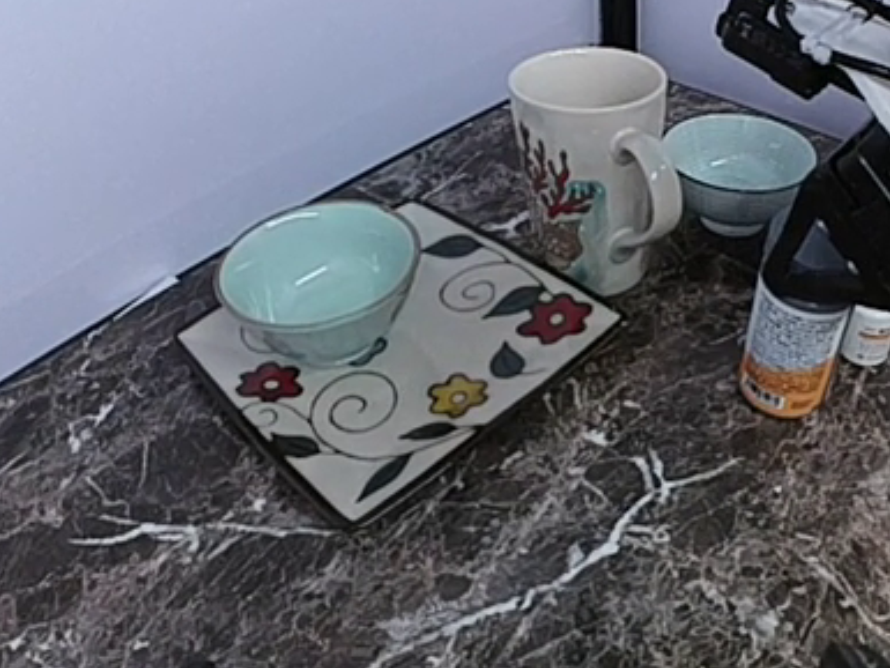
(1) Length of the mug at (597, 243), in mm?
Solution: Looks like 155mm.
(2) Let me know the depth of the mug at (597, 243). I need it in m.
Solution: Maybe 0.475m.
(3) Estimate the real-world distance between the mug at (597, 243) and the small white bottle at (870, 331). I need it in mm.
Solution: approx 170mm
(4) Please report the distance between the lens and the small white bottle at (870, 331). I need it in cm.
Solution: 42.2cm or so.
